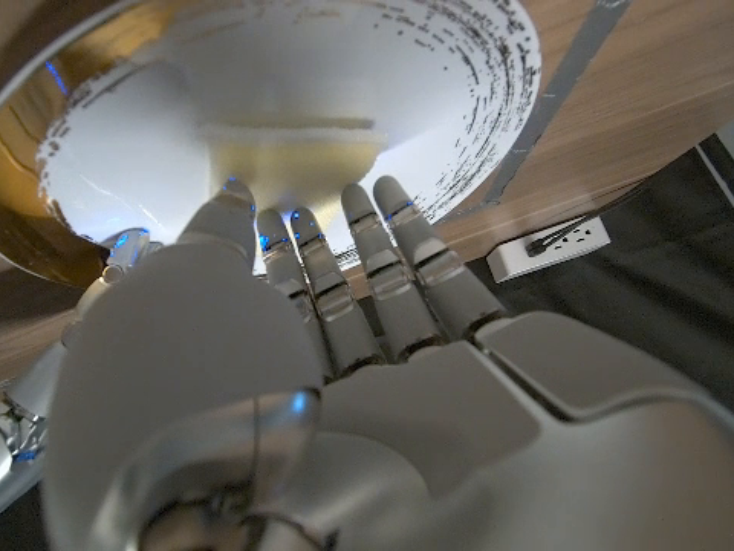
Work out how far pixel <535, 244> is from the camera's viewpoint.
519 mm
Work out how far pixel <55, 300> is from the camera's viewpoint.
211 mm
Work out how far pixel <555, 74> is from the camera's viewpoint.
188 mm
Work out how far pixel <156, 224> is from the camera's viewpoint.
155 mm
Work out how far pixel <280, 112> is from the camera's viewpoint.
121 mm
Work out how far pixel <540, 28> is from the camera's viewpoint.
153 mm
